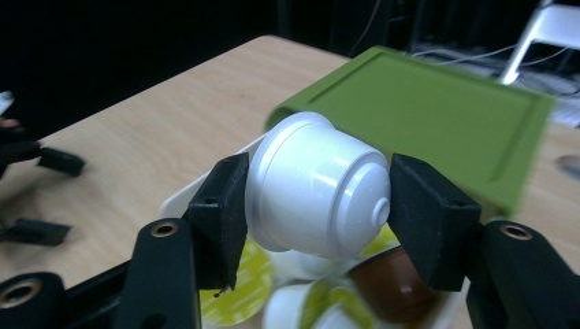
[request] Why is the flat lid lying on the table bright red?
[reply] The lid on the table is green, not red.
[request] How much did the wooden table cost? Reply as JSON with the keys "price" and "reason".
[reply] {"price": null, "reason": "The photo doesn't show what the table cost."}
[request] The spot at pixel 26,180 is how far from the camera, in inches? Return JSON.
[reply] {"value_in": 13.3}
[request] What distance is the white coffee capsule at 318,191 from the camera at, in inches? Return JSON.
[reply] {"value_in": 3.2}
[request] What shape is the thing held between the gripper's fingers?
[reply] It is a rounded, tapering cup shape with a wide circular rim at one end.
